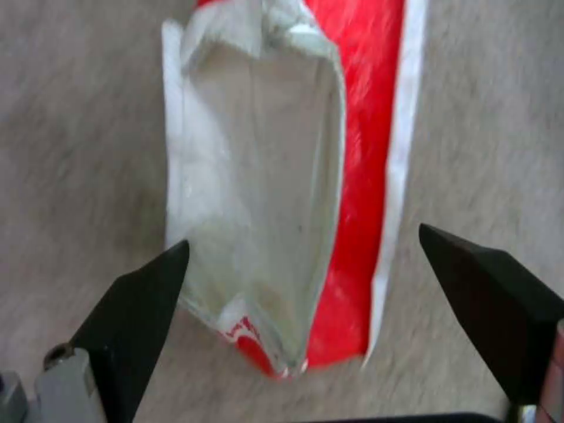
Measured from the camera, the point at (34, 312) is 0.108 meters away.
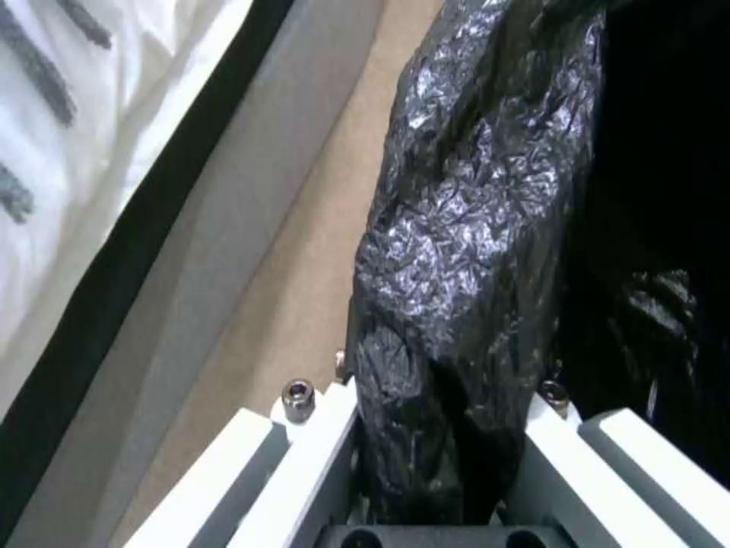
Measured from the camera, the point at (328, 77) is 0.695 meters away.
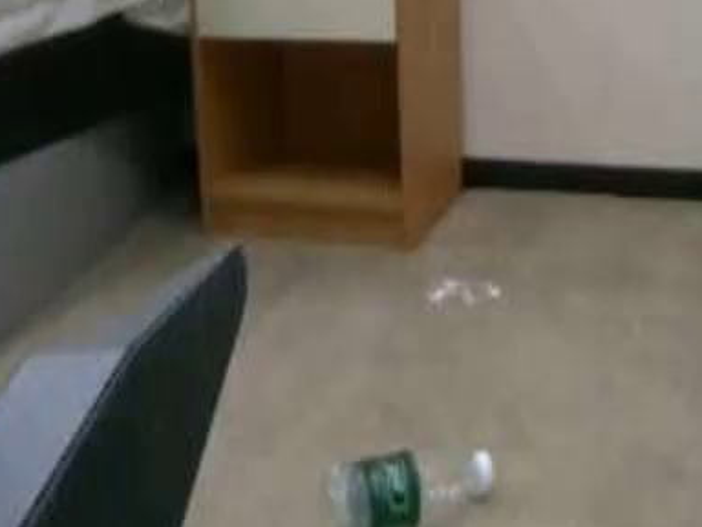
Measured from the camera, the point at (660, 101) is 1.639 meters away.
